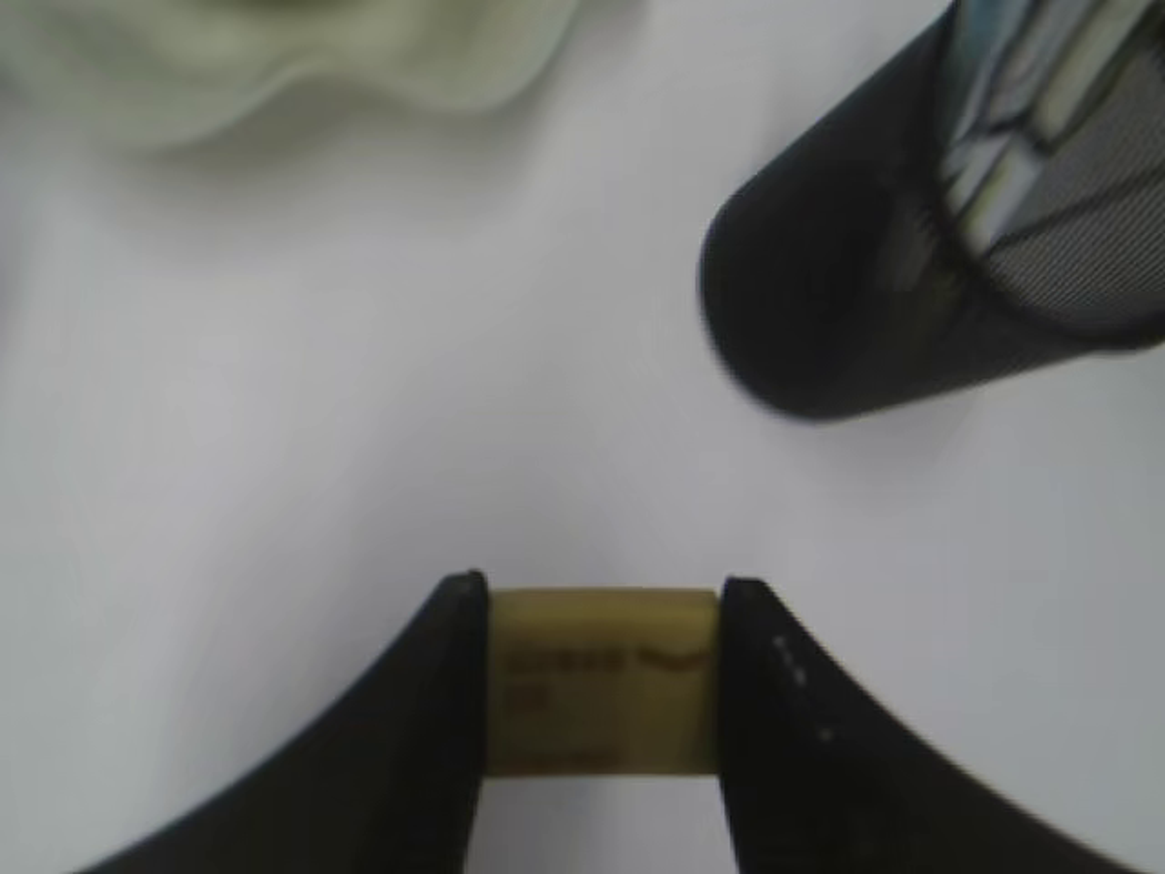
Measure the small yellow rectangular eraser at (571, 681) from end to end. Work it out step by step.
Actual size ≈ 2.5 cm
Edges: (488, 681), (714, 681)
Apparent size = 714 - 488 = 226 px
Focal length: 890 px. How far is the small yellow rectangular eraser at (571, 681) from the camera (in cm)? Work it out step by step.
Distance = focal length · actual size / apparent size = 890 · 2.5 / 226 = 9.8 cm
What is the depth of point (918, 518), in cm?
25.4
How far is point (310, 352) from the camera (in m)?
0.211
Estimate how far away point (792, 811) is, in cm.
8.2
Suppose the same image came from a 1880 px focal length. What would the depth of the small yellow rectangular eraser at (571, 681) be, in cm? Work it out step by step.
Distance = focal length · actual size / apparent size = 1880 · 2.5 / 226 = 20.8 cm
